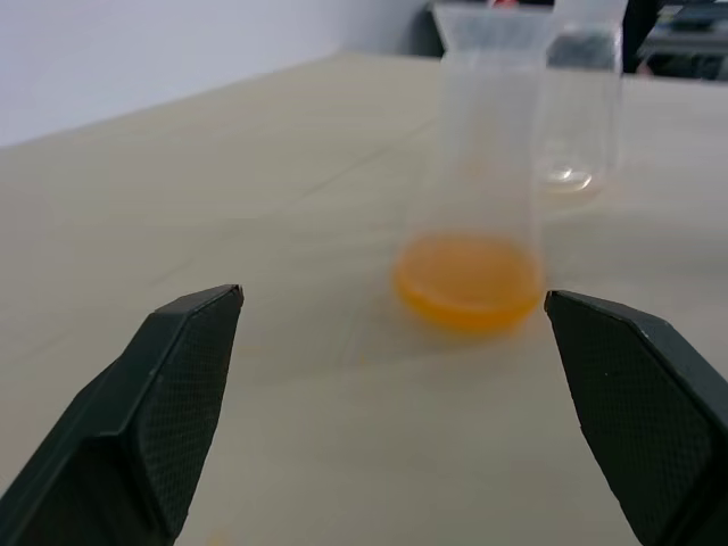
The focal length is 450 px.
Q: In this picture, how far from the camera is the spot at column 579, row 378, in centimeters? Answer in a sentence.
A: The spot at column 579, row 378 sits 8.8 centimetres from the camera.
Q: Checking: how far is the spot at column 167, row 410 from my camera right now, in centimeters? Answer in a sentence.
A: The image puts the spot at column 167, row 410 at a depth of 6.5 centimetres.
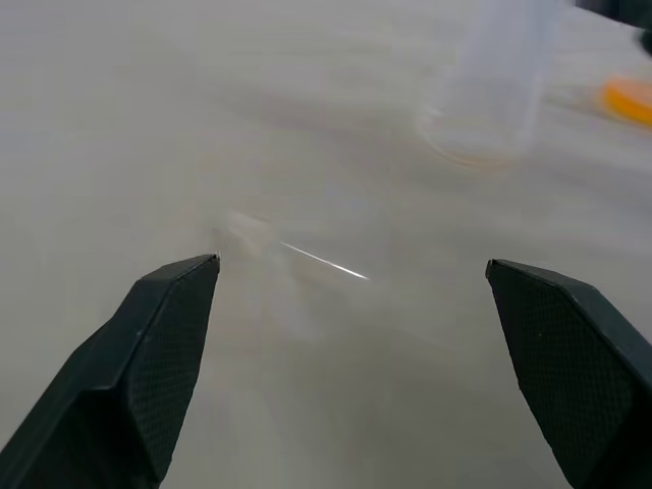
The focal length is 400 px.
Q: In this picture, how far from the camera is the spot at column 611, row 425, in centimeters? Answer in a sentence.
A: The spot at column 611, row 425 sits 5.9 centimetres from the camera.
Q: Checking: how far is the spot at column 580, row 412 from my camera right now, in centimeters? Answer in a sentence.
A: The image puts the spot at column 580, row 412 at a depth of 6.6 centimetres.
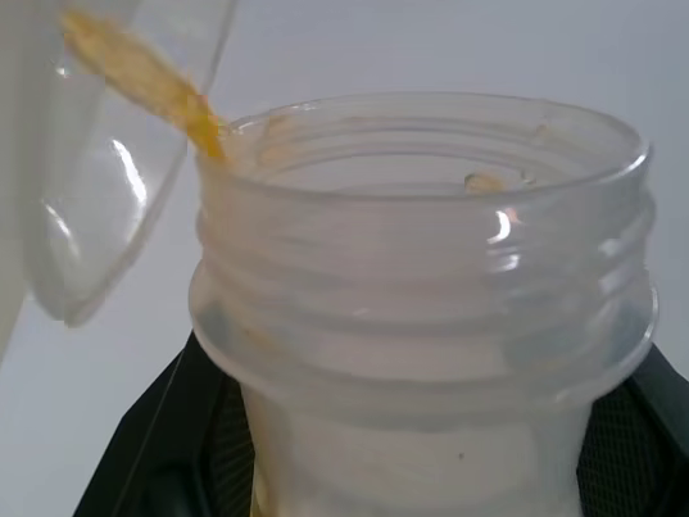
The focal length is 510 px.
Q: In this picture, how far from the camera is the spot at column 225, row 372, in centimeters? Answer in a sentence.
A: The spot at column 225, row 372 sits 6.9 centimetres from the camera.
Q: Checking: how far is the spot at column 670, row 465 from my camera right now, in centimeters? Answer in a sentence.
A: The image puts the spot at column 670, row 465 at a depth of 6.0 centimetres.
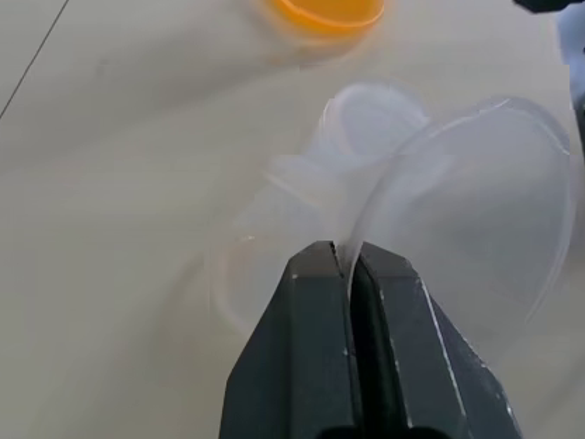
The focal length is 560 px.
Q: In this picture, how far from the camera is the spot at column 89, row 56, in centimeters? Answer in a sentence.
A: The spot at column 89, row 56 sits 33.8 centimetres from the camera.
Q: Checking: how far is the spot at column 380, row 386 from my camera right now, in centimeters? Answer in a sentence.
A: The image puts the spot at column 380, row 386 at a depth of 6.4 centimetres.
